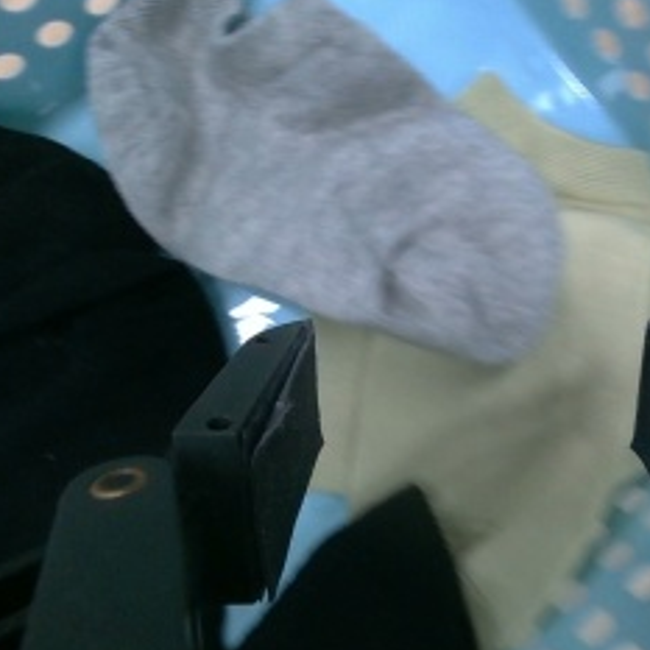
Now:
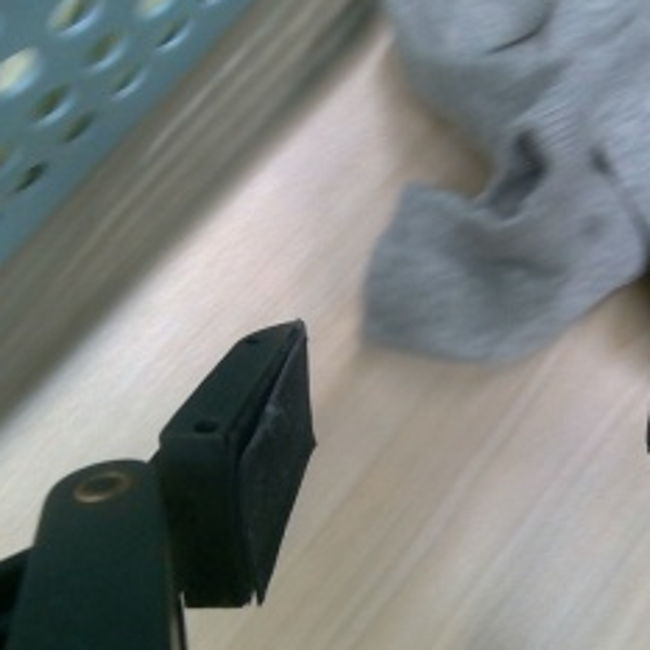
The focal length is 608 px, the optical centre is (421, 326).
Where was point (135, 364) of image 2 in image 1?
out of view
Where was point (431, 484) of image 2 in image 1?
out of view
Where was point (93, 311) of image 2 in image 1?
out of view
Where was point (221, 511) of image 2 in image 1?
on the gripper
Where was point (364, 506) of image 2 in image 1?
out of view
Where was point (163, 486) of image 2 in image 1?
on the gripper
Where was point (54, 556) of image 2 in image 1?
on the gripper
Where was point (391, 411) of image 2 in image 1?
out of view
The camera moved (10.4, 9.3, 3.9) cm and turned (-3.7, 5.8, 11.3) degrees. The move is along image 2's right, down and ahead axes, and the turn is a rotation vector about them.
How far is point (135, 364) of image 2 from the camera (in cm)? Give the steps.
Same point in image 1: out of view, so can't triangulate
Estimated depth ≈ 15.5 cm
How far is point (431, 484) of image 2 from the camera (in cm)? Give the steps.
Same point in image 1: out of view, so can't triangulate
Estimated depth ≈ 16.9 cm
